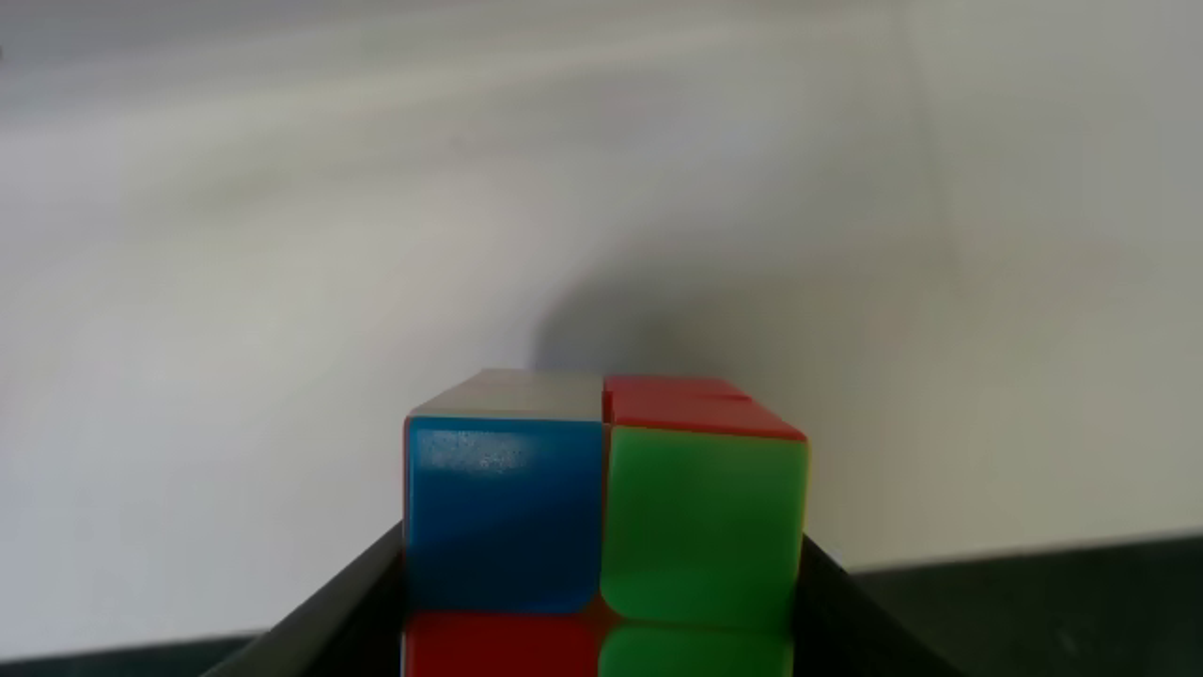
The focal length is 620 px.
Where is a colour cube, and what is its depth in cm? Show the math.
Position in the image: (608, 489)
Edges: (406, 522), (801, 522)
Apparent size = 801 - 406 = 395 px
Actual size ~ 5.3 cm
Depth = focal length * actual size / apparent size = 620 * 5.3 / 395 = 8.3 cm
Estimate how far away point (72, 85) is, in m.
0.180
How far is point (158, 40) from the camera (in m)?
0.181
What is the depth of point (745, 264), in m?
0.161
